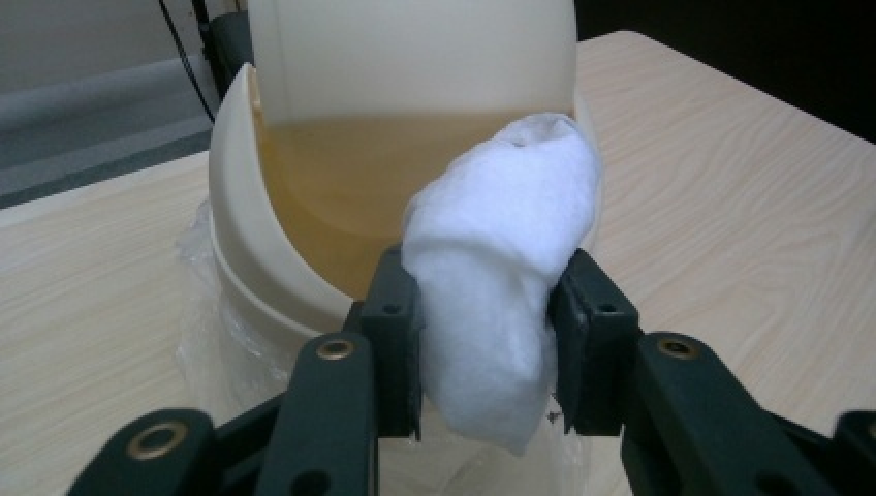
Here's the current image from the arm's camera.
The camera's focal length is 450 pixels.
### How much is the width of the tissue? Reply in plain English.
Something like 1.2in.

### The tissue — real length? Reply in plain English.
My estimate is 2.7in.

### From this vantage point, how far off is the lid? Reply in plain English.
The camera is 4.5in from the lid.

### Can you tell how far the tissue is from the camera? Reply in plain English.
About 3.3in.

